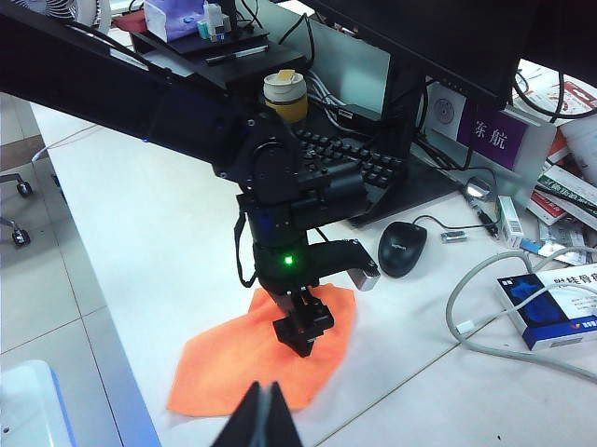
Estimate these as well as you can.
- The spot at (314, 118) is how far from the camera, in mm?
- 929 mm.
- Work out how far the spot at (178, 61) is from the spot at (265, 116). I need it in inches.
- 26.0 in.
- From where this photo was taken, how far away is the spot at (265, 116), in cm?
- 33.5 cm.
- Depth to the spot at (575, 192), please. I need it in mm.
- 632 mm.
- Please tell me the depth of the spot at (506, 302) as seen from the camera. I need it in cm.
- 54.4 cm.
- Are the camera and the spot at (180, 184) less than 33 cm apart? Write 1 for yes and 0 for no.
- 0
